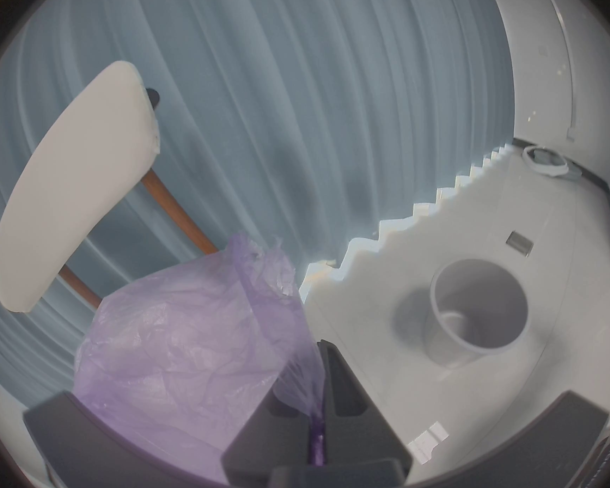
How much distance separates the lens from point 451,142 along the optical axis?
0.663m

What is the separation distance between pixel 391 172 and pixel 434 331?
1.910 ft

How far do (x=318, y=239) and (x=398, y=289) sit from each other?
1.110 feet

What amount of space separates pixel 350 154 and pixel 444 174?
627 millimetres

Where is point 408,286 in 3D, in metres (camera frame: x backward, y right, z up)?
(-0.585, 0.369, -0.150)

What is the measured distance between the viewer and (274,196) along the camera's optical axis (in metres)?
0.546

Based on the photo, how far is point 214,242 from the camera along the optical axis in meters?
0.501

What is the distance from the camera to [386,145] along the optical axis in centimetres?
58.3

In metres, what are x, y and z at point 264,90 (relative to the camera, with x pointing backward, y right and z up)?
(-0.342, -0.095, 0.353)

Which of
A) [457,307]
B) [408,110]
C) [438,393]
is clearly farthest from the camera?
[408,110]

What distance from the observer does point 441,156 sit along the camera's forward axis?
0.717 m

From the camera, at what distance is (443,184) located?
31.61 inches

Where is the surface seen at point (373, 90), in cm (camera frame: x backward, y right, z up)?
(-47.1, 21.9, 50.7)

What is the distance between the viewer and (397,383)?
375 millimetres

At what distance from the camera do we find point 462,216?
723 mm

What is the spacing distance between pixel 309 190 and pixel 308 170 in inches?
2.28

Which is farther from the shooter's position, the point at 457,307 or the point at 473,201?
the point at 473,201

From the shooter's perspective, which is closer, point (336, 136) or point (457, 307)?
point (457, 307)

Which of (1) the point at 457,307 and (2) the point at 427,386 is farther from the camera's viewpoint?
(1) the point at 457,307

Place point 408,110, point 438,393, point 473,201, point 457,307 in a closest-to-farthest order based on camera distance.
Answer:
point 438,393
point 457,307
point 408,110
point 473,201

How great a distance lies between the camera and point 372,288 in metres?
0.634

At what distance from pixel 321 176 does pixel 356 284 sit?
41.4 cm

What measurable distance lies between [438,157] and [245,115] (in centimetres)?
75.3
